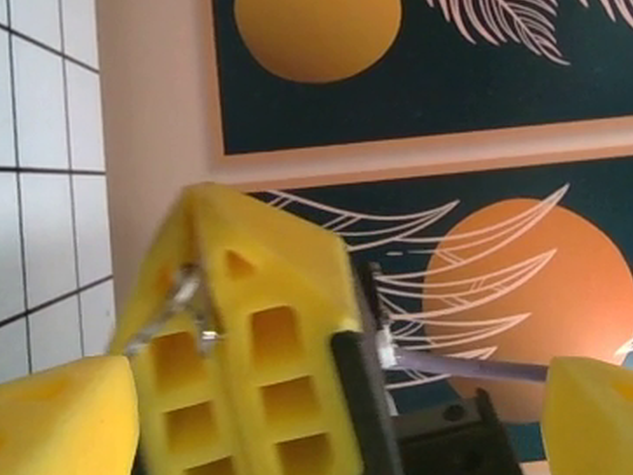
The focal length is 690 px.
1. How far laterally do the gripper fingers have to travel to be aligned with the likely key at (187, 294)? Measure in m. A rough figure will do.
Left 0.03m
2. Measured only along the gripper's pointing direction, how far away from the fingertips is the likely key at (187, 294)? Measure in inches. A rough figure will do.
About 1in
